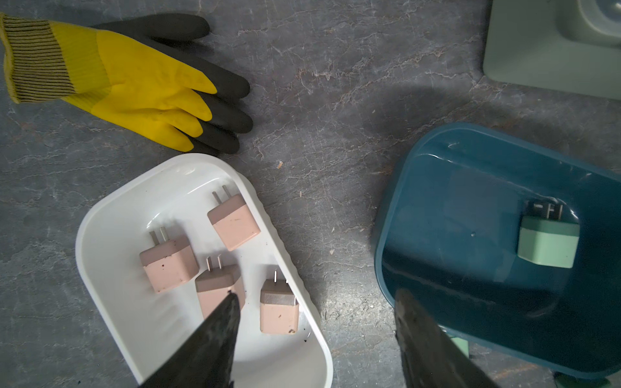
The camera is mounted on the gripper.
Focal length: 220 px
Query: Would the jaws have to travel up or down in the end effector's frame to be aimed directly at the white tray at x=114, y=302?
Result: Down.
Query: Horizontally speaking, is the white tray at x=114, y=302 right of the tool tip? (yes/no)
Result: No.
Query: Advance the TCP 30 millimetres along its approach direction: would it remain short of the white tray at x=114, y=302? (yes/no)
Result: Yes.
